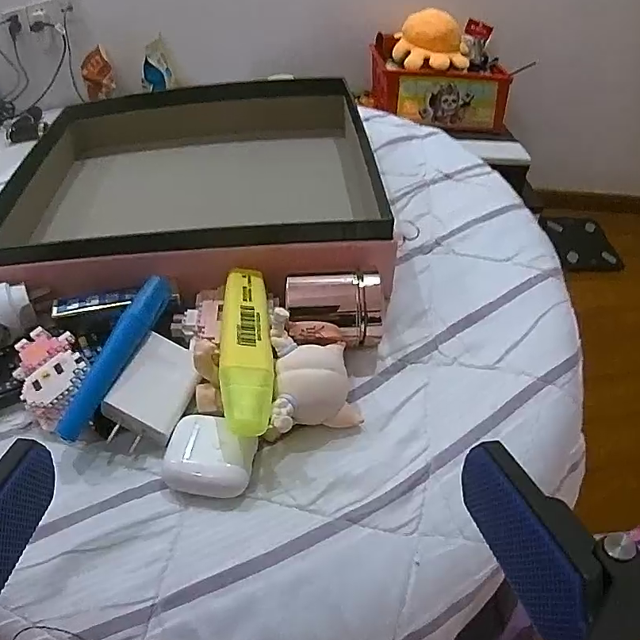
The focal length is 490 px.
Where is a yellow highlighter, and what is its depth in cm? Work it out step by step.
Location: (243, 350)
Endpoints: (215, 354), (274, 352)
Span in the image = sqrt((274 - 215)^2 + (354 - 352)^2) = 59 px
Actual span: about 2.8 cm
Distance from the camera = focal length * actual span / span in the image = 490 * 2.8 / 59 = 23.3 cm
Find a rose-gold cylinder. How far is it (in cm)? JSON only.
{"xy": [335, 302], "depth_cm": 25.9}
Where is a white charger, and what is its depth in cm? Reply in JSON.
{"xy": [143, 388], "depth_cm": 24.4}
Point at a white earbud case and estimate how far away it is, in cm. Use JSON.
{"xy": [205, 456], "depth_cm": 22.0}
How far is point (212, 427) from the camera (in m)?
0.233
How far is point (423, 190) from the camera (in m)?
0.373
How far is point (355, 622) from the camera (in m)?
0.175
